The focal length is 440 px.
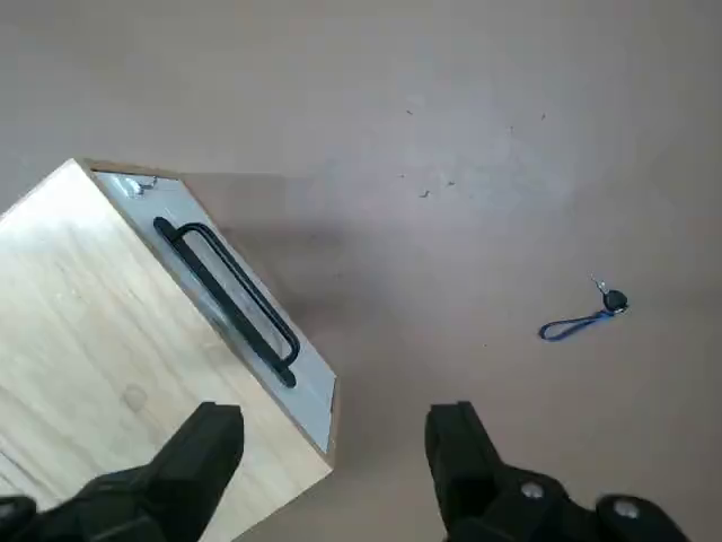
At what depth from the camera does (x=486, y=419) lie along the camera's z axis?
611 mm

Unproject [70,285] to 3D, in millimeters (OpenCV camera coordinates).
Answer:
(-248, 8, 364)

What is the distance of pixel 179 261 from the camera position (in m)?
0.396

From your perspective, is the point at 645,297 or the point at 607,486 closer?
the point at 645,297

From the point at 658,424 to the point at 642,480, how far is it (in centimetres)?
8.9

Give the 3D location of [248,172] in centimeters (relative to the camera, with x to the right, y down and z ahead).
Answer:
(-14.8, -13.2, 55.6)

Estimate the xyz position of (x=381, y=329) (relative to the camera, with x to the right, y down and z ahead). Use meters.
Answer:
(0.023, 0.072, 0.590)

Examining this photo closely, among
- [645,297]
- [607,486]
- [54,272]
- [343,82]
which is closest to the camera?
[54,272]

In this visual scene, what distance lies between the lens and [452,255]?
57.4 cm

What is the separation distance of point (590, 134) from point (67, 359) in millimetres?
624

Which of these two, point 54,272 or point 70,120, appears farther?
point 70,120

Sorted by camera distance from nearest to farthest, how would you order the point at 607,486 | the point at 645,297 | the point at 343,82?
the point at 343,82 < the point at 645,297 < the point at 607,486

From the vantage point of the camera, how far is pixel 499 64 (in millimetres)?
536

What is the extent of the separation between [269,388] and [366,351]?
0.222 metres

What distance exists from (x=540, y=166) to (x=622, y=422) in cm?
37.9

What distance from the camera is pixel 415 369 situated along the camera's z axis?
1.965ft

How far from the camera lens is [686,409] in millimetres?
609

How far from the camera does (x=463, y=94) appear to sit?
1.776ft

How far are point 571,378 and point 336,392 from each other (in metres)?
0.326

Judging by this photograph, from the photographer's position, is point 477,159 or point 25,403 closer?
point 25,403

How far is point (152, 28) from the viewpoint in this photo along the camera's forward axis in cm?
52.7

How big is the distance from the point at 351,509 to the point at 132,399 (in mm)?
391

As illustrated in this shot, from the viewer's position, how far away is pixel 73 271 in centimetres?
36.3
